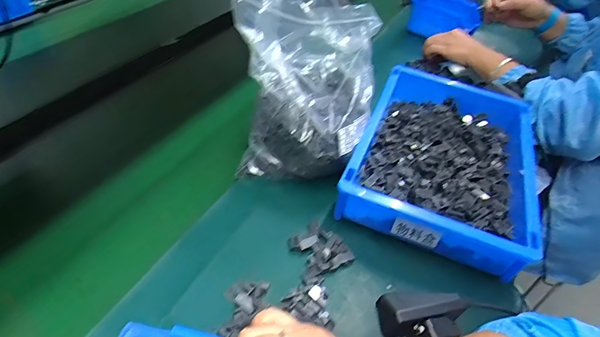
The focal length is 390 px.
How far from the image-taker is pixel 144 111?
1.981ft

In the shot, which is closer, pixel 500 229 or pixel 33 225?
pixel 500 229

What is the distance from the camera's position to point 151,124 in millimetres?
608

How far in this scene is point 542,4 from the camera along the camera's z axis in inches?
31.64

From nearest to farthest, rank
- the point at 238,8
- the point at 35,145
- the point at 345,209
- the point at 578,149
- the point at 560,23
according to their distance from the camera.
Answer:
the point at 238,8 < the point at 345,209 < the point at 35,145 < the point at 578,149 < the point at 560,23

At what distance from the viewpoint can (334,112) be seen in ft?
1.500

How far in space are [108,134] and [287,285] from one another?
38.2cm

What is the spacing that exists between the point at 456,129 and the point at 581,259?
454 millimetres

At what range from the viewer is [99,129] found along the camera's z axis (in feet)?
1.931

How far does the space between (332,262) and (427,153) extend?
8.39 inches

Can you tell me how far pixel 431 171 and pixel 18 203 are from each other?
56.8 cm

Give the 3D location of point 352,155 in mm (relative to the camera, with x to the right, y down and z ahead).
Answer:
(62, -16, 462)

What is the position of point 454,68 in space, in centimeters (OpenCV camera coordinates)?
(30.8, -19.9, 77.5)

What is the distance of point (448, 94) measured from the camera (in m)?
0.610

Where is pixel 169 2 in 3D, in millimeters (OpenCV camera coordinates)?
(-354, -451, 1058)

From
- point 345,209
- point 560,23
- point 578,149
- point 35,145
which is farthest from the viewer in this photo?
point 560,23

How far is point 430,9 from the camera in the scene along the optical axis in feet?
2.739

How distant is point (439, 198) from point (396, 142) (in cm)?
10.8

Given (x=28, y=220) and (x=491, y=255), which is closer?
(x=491, y=255)

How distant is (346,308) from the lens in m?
0.389

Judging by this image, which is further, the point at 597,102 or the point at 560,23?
the point at 560,23

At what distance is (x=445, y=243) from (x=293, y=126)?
8.27 inches

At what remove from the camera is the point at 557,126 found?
58.2 cm
